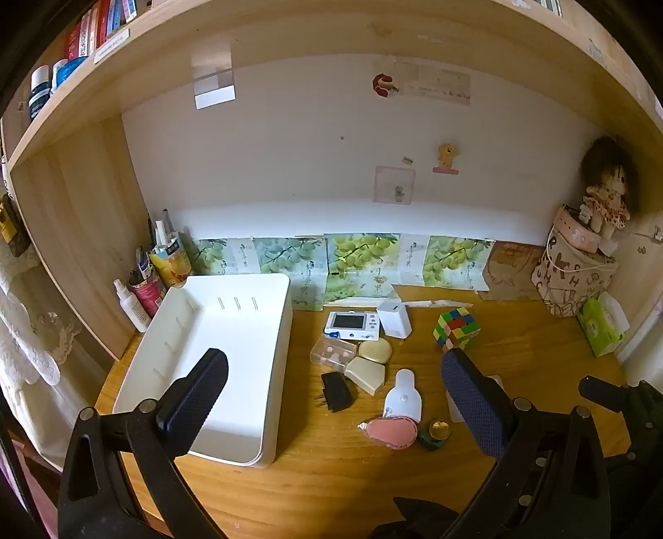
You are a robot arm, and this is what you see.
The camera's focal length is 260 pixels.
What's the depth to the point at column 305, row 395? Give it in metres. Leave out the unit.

0.371

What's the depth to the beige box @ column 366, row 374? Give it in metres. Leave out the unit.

0.368

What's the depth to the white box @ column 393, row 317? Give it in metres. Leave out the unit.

0.415

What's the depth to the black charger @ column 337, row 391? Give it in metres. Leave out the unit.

0.352

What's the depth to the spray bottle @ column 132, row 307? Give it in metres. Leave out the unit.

0.430

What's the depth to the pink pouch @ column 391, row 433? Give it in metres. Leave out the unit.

0.301

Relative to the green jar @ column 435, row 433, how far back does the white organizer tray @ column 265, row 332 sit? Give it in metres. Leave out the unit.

0.184

